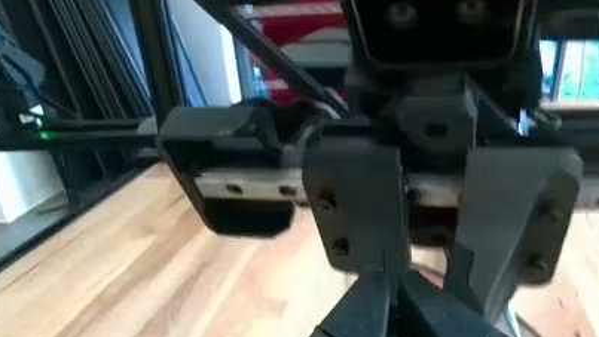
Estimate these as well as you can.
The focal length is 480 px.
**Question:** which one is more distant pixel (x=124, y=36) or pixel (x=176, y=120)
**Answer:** Pixel (x=124, y=36).

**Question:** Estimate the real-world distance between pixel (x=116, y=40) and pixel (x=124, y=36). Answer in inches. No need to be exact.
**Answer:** 2 inches.

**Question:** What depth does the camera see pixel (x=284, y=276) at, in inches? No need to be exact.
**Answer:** 13 inches.

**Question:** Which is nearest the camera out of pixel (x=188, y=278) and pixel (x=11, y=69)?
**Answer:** Pixel (x=188, y=278).

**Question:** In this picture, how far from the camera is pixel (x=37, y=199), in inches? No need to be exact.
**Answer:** 100 inches.

